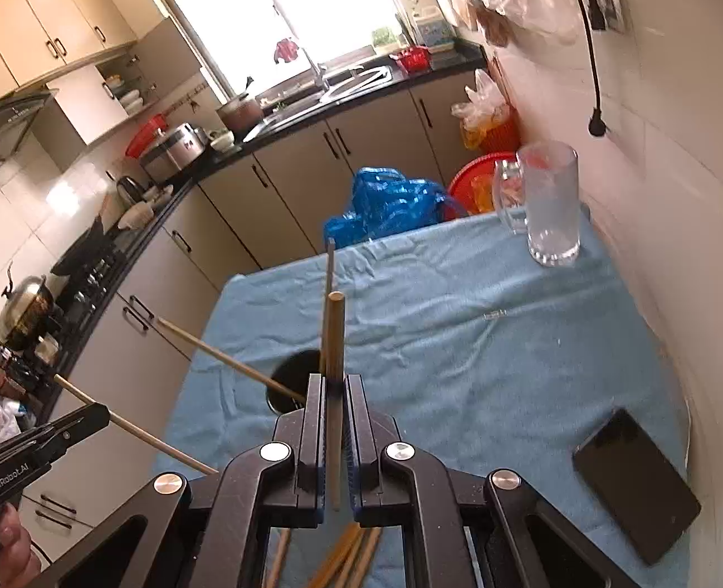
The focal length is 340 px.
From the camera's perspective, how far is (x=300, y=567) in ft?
0.91

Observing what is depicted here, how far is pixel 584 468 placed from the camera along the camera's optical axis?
9.62 inches

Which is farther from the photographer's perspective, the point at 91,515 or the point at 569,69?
the point at 91,515

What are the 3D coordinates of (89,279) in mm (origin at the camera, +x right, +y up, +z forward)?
(-1032, 57, 1005)

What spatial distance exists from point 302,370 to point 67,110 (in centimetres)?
168.5

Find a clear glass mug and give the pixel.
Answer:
[550, 203]

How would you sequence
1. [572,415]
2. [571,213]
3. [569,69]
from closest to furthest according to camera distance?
[572,415] → [571,213] → [569,69]

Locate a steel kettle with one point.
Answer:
(26,309)

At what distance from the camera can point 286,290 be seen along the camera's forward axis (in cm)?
61.3

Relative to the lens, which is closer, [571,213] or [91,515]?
[571,213]

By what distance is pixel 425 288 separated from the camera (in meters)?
0.49

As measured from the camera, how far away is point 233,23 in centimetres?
140.5

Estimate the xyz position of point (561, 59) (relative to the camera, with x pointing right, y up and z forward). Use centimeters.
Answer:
(42.5, 47.1, 48.6)

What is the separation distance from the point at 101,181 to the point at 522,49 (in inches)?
80.27

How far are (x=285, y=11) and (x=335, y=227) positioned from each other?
147.8 cm

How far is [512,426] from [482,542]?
291 mm

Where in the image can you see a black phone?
(636, 484)

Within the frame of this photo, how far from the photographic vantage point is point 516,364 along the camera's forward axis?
35.8cm

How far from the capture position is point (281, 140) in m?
1.35

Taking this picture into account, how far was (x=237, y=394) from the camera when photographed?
0.48m
